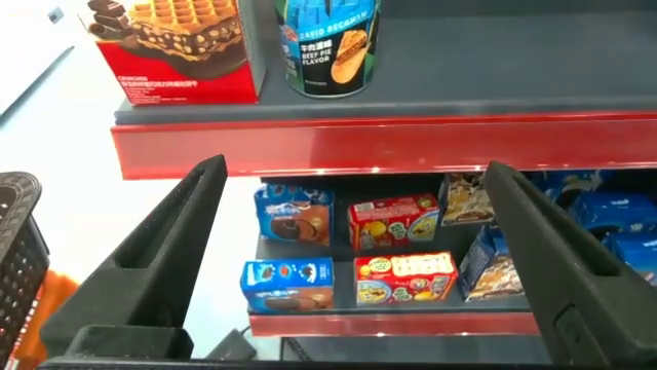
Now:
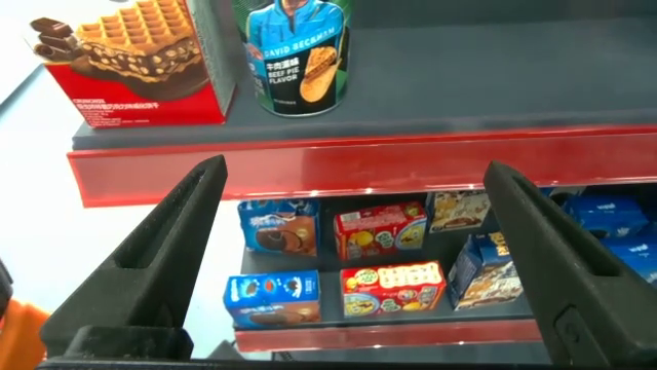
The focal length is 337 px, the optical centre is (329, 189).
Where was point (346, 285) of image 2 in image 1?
[360, 272]
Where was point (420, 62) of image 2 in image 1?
[443, 50]
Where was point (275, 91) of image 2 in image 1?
[307, 73]
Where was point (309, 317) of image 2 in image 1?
[322, 303]
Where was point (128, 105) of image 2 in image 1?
[169, 83]
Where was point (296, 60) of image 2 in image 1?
[329, 42]
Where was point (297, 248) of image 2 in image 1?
[310, 237]
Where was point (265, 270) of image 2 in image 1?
[280, 256]
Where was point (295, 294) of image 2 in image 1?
[309, 279]
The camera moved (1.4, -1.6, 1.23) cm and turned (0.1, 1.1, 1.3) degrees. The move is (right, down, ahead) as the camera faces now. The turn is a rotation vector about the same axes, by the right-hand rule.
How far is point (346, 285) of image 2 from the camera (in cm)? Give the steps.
In image 1: (360, 272)
Lens distortion: small
Corrected for the turn = (360, 272) rotated by (-0.1, -1.1, -1.3) degrees = (355, 272)
Shift in y = 272 - 285 = -13 px
Pixels from centre = 272 - 189 = 83 px
Depth = (focal length * move down - pixels from centre * move ahead) / shift = (337 * (-1.6) - 83 * 1.23) / (-13) = (-539.2 - 102.09) / (-13) = -641.29 / (-13) = 49.3 cm
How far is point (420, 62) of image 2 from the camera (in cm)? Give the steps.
In image 1: (443, 50)
Lens distortion: small
Corrected for the turn = (443, 50) rotated by (-0.1, -1.1, -1.3) degrees = (433, 49)
Shift in x = 433 - 420 = 13 px
Pixels from centre = 433 - 329 = 104 px
Depth = (focal length * move right - pixels from centre * move ahead) / shift = (337 * 1.4 - 104 * 1.23) / 13 = (471.8 - 127.92) / 13 = 343.88 / 13 = 26.5 cm
